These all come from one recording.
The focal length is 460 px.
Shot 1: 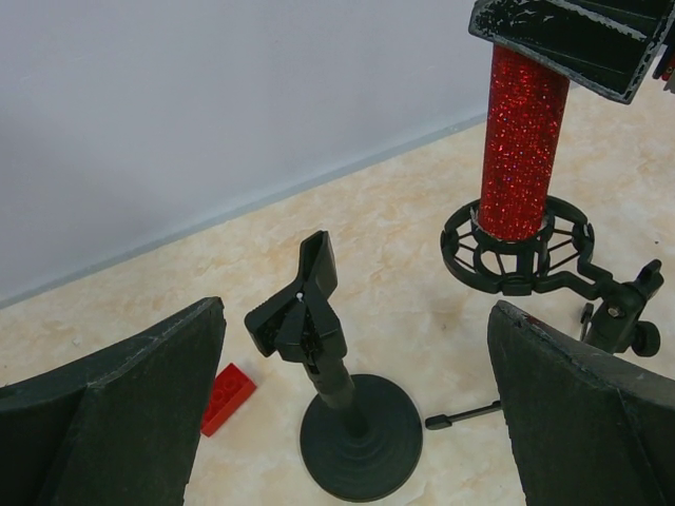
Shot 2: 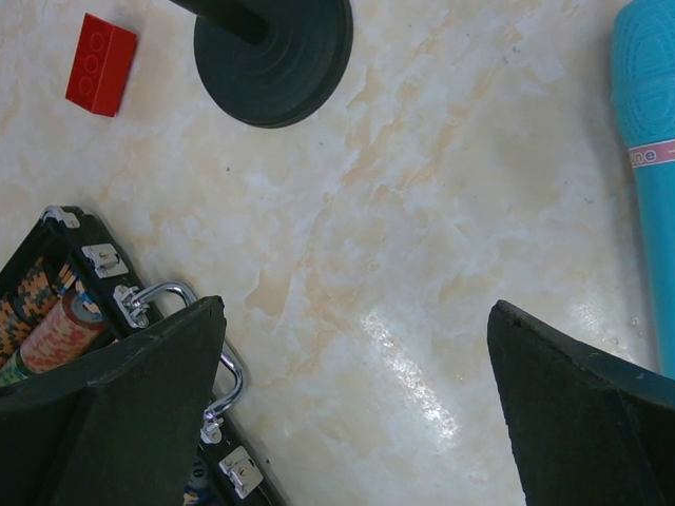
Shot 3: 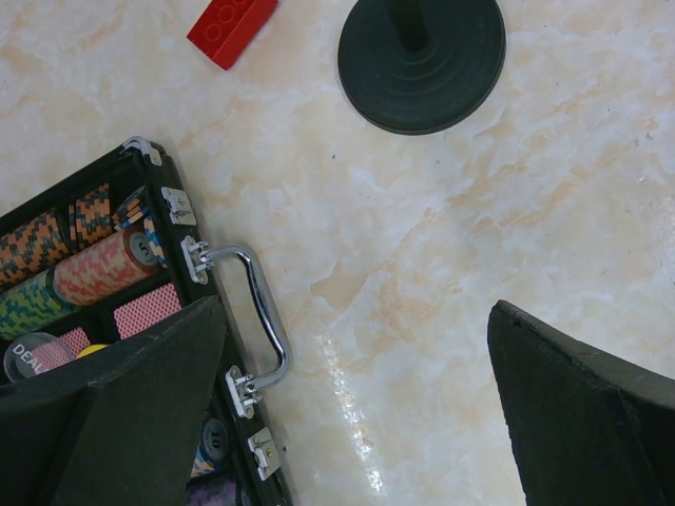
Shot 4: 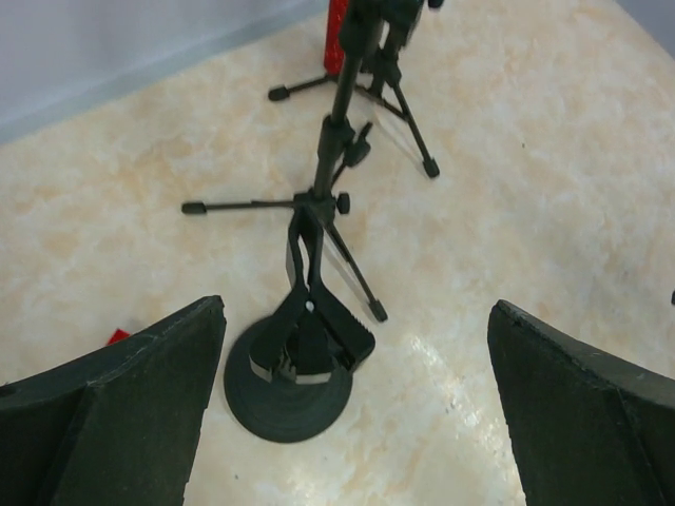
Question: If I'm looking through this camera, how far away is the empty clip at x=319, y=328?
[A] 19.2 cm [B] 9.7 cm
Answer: A

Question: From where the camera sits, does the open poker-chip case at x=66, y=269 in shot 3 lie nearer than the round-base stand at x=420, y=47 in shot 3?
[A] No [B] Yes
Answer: A

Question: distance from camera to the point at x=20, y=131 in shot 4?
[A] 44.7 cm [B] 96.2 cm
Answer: A

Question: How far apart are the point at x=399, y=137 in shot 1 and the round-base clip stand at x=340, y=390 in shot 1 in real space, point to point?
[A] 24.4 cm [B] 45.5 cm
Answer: B

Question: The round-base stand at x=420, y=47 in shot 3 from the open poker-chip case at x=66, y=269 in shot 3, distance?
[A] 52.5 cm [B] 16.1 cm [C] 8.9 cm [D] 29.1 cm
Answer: D

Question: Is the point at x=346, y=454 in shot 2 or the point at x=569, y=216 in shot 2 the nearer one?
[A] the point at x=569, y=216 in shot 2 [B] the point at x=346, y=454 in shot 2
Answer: A

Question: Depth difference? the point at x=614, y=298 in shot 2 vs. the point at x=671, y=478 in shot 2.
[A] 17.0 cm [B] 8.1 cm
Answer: A

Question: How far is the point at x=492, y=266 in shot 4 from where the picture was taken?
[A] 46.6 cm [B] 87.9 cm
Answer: A

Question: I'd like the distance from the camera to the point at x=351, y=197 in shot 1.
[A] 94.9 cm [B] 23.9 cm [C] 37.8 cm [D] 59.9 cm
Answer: D

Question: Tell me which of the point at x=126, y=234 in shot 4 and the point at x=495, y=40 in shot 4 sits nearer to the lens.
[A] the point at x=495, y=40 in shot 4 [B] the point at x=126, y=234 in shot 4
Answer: B

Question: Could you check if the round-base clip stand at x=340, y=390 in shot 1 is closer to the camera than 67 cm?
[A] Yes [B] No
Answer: A

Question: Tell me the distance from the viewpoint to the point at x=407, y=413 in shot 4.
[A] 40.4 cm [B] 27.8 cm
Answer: A

